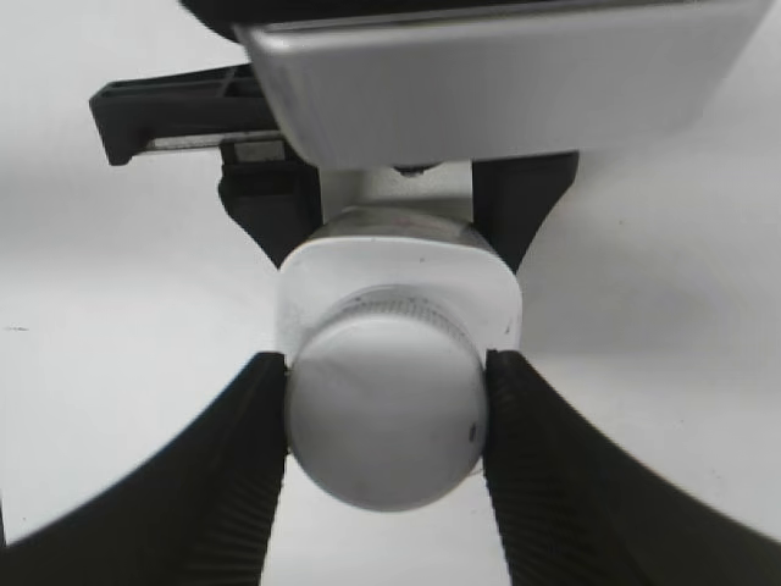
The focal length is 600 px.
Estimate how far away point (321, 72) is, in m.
0.081
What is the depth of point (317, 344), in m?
0.109
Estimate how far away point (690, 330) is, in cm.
23.0
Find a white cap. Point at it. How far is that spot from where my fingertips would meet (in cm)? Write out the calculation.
Where the fingertips would meet: pixel (387, 396), depth: about 12.1 cm
White cap: pixel (386, 418), depth: about 10.9 cm
Ahead = object depth - fingertip depth = 10.9 - 12.1 = -1.2 cm
Right of the fingertips: about 0.0 cm
Down from the fingertips: about 0.1 cm
Distance = sqrt(ahead^2 + right^2 + down^2) = sqrt((-1.2)^2 + 0.0^2 + 0.1^2) = 1.2 cm
